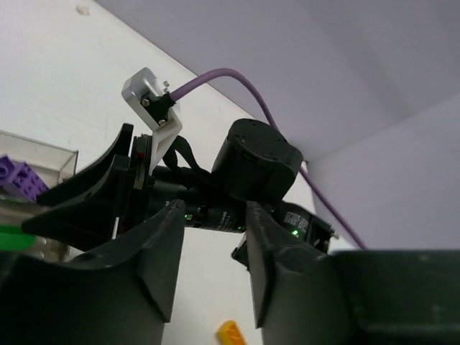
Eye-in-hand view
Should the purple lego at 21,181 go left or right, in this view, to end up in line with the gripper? Right.
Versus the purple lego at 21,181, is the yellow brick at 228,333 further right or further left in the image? Right.
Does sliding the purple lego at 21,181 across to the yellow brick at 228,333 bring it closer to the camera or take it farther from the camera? Farther.
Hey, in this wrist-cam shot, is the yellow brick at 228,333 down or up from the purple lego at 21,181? Down.
